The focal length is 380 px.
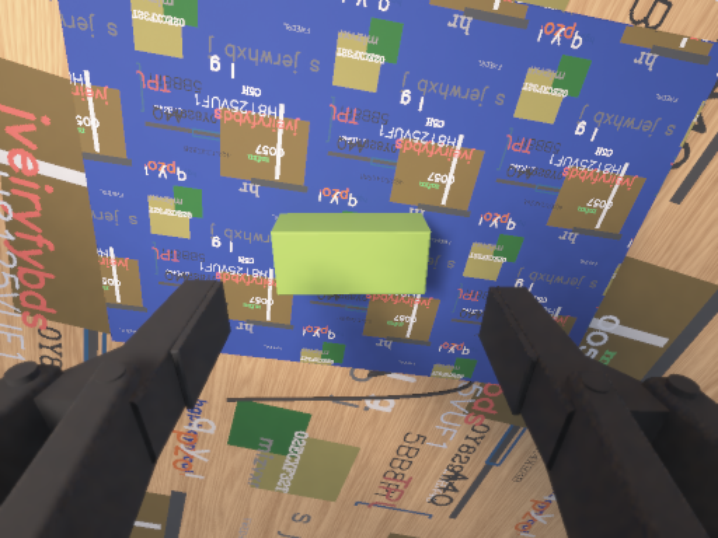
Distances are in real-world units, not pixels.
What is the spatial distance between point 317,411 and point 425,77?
26.9 centimetres

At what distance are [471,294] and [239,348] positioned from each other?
12.9cm

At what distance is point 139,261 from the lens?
186 mm

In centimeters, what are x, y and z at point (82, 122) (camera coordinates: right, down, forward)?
(-11.4, -6.0, 15.7)

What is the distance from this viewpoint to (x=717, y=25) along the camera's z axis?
0.665 ft

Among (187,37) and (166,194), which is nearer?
(187,37)

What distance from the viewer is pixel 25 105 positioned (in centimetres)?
21.4

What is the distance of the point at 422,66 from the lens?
0.15 m

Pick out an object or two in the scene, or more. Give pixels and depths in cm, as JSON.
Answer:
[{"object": "block", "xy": [351, 252], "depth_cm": 15.8}, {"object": "box", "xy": [373, 129], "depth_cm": 16.0}]

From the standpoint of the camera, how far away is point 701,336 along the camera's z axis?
29.6 cm

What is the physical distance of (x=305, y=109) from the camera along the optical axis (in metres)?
0.16

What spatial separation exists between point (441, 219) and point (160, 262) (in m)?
0.14

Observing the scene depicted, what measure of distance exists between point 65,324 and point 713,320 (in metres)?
0.48

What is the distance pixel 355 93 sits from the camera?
154 millimetres

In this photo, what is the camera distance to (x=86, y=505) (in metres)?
0.05

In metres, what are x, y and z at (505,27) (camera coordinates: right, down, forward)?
(0.056, -0.092, 0.145)

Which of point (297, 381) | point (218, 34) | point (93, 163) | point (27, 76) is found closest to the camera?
point (218, 34)

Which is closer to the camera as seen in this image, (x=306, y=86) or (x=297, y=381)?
(x=306, y=86)
